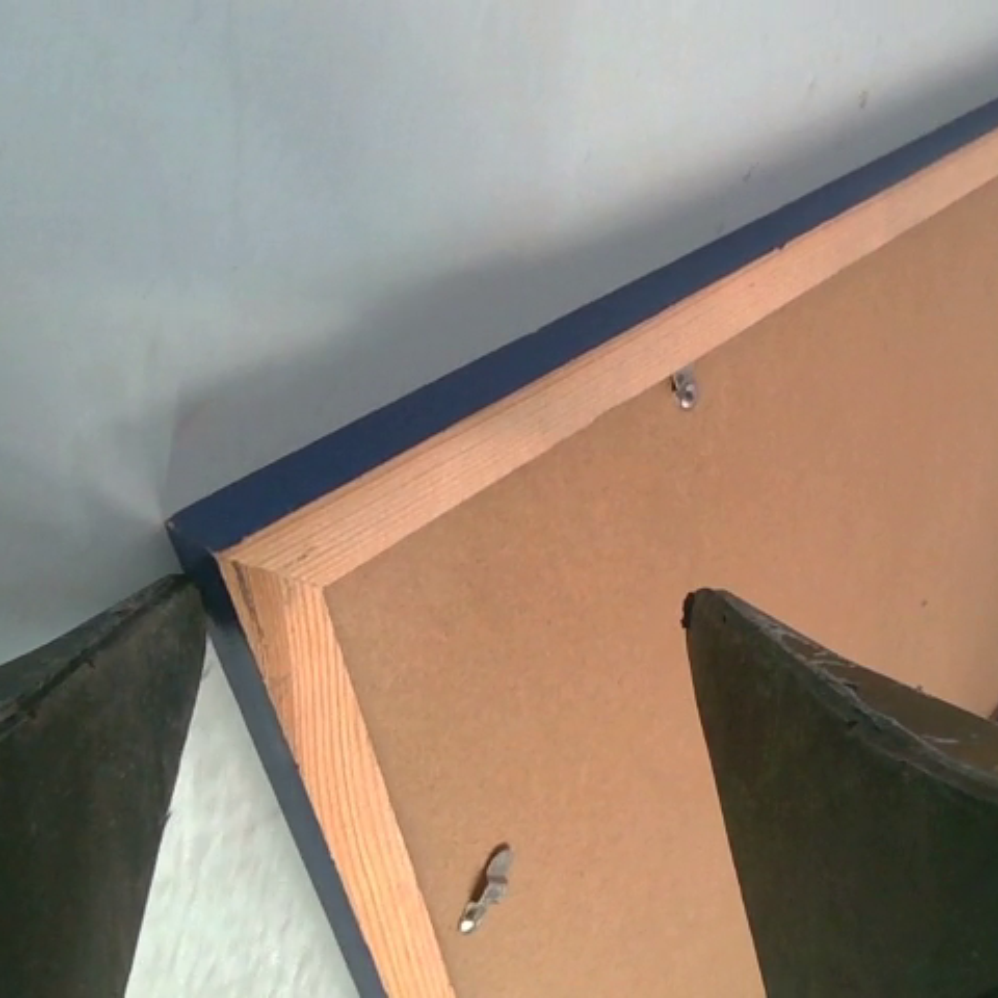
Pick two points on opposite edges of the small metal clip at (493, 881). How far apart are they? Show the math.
Actual size ≈ 2.2 cm
Endpoints: (470, 932), (510, 848)
Apparent size = √((510 − 470)² + (932 − 848)²) = 93 px
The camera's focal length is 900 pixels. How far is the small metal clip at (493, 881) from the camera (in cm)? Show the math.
Distance from the camera = focal length × actual size / apparent size = 900 × 2.2 / 93 = 21.3 cm
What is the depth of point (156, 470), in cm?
14.2
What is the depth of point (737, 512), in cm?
24.3
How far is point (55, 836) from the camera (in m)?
0.096
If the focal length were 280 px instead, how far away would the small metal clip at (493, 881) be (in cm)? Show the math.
Distance from the camera = focal length × actual size / apparent size = 280 × 2.2 / 93 = 6.6 cm
